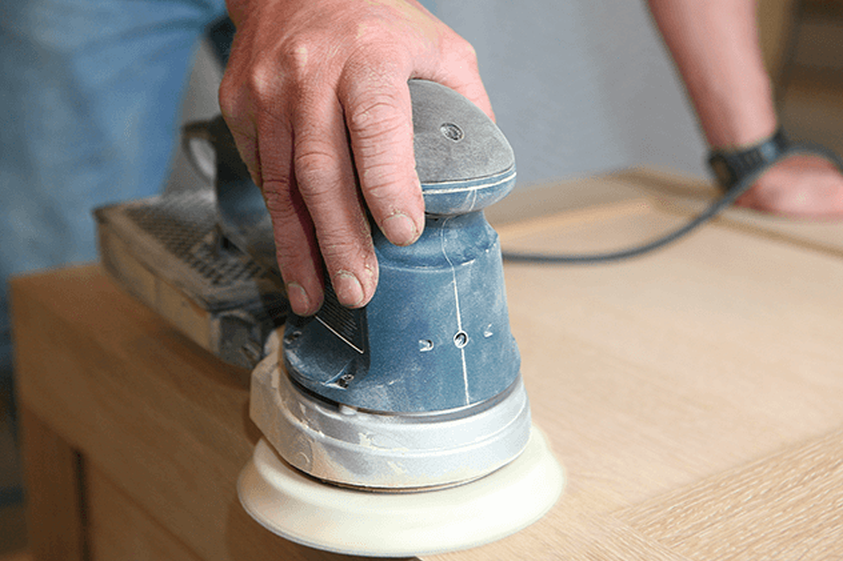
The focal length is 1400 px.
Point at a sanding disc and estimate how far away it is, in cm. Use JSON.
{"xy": [399, 509], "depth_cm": 64.7}
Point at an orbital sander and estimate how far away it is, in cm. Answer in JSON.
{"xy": [376, 368], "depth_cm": 65.5}
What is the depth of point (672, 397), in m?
0.81
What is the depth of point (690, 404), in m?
0.80
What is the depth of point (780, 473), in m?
0.71
